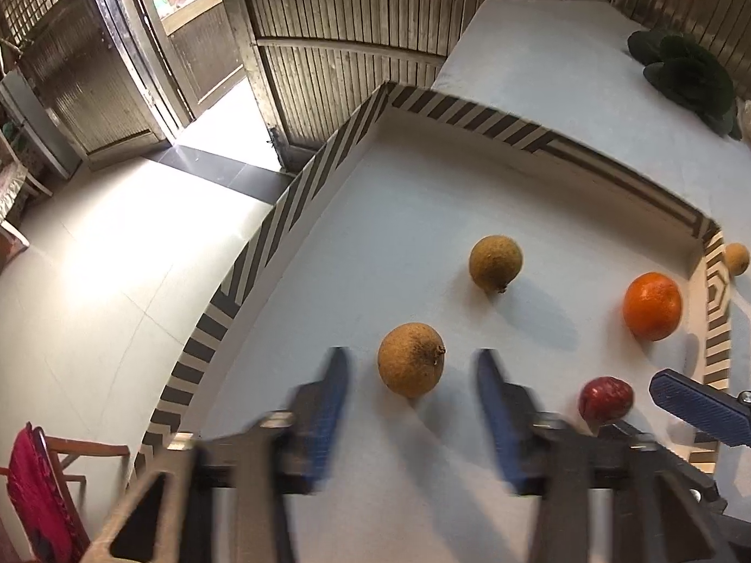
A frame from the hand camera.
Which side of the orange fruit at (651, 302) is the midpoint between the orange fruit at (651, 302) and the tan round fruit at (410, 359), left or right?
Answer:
Left.
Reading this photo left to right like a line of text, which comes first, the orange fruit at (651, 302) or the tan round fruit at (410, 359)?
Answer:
The tan round fruit.
